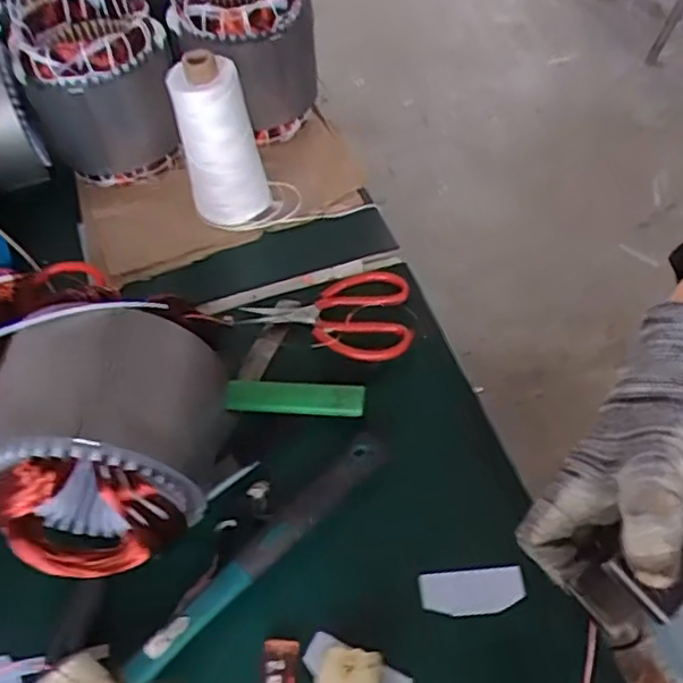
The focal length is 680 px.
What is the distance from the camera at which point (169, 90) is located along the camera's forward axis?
0.599 m

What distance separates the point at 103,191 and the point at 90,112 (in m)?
0.085

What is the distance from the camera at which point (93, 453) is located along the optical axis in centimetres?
40.7

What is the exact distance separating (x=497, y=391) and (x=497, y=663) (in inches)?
40.71

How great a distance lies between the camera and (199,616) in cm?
45.2

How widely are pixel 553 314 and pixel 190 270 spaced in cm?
110.3

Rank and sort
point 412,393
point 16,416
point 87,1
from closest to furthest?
point 16,416
point 412,393
point 87,1

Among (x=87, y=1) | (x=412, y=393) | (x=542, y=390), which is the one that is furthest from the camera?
(x=542, y=390)

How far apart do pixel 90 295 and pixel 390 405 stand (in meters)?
0.247

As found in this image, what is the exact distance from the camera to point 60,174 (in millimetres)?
718

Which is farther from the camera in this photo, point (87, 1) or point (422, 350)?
point (87, 1)

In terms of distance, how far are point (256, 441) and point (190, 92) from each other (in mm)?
301

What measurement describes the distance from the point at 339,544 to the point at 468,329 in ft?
3.879

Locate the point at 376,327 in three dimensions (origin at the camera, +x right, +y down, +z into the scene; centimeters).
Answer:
(3.1, -1.3, 61.1)

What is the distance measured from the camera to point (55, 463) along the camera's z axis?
0.399 metres

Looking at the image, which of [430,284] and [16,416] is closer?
[16,416]

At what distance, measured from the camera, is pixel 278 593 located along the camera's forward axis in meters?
0.475

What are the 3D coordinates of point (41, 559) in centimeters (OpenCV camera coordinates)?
(-20.6, 15.0, 47.0)

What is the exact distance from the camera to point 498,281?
1.734 meters

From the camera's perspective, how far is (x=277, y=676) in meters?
0.446

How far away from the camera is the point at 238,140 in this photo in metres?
0.647

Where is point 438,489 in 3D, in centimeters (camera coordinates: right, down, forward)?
(7.3, 11.1, 51.4)
